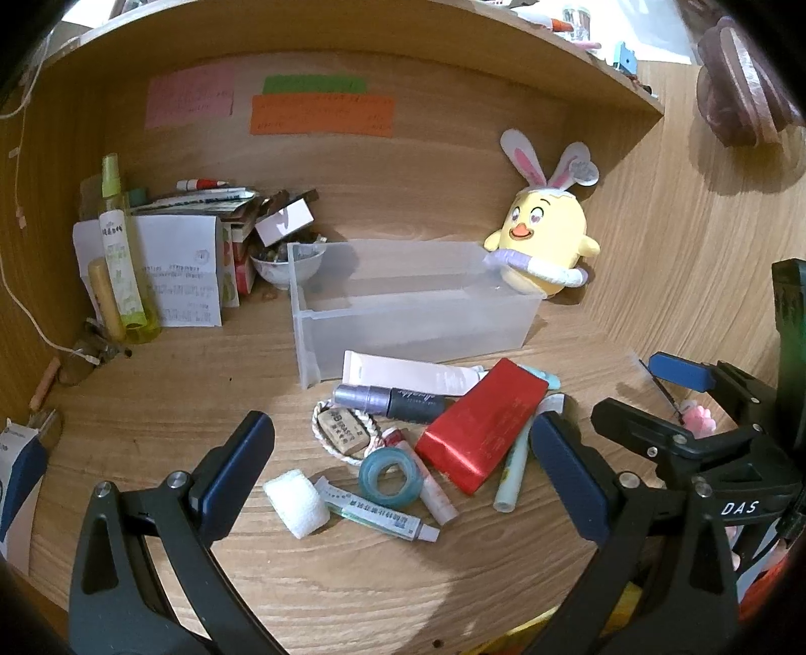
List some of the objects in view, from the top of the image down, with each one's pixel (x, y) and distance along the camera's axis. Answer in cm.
- yellow chick plush toy: [539, 245], 40.1 cm
- red box: [246, 272], 34.3 cm
- white bowl: [277, 273], 36.0 cm
- clear plastic bin: [432, 301], 25.9 cm
- white ointment tube: [359, 369], 25.1 cm
- red box: [467, 442], 19.7 cm
- teal tape roll: [372, 466], 18.5 cm
- white ointment tube: [508, 493], 17.9 cm
- white ointment tube: [431, 494], 17.7 cm
- white bandage roll: [296, 501], 14.2 cm
- white ointment tube: [348, 505], 16.4 cm

